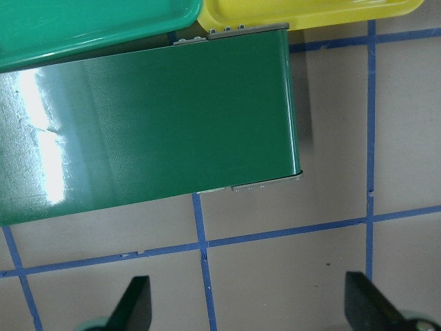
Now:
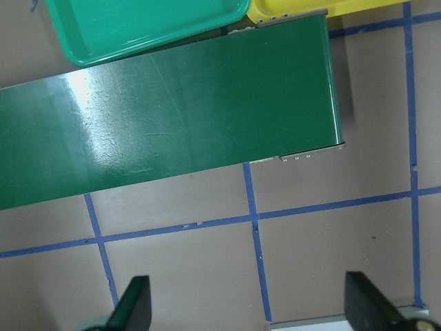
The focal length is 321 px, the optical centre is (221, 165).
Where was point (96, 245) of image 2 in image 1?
[16, 277]
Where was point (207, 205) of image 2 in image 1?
[150, 233]
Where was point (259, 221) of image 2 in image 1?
[208, 248]
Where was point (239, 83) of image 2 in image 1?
[185, 102]
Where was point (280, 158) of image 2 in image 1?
[232, 188]
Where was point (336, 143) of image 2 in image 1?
[293, 173]
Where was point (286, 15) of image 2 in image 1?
[242, 27]
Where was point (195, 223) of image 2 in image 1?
[135, 252]
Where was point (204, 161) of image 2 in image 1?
[144, 191]
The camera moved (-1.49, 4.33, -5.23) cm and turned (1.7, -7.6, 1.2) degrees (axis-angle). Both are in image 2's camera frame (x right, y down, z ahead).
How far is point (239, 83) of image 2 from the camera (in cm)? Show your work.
In image 1: (185, 102)
Lens distortion: small
Without the rotation = (185, 102) rotated by (-1.7, 7.6, -1.2) degrees = (227, 113)
Parallax in y = 113 - 83 = 30 px
Pixels from centre = 113 - 165 = -52 px
Depth = (focal length * move down - pixels from centre * move ahead) / parallax = (321 * 4.33 - (-52) * (-5.23)) / 30 = (1389.93 - 271.96) / 30 = 1117.97 / 30 = 37.3 cm
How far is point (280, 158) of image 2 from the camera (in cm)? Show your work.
In image 1: (232, 188)
Lens distortion: small
Without the rotation = (232, 188) rotated by (-1.7, 7.6, -1.2) degrees = (276, 197)
Parallax in y = 197 - 158 = 39 px
Pixels from centre = 197 - 165 = 32 px
Depth = (focal length * move down - pixels from centre * move ahead) / parallax = (321 * 4.33 - 32 * (-5.23)) / 39 = (1389.93 - (-167.36)) / 39 = 1557.29 / 39 = 39.9 cm
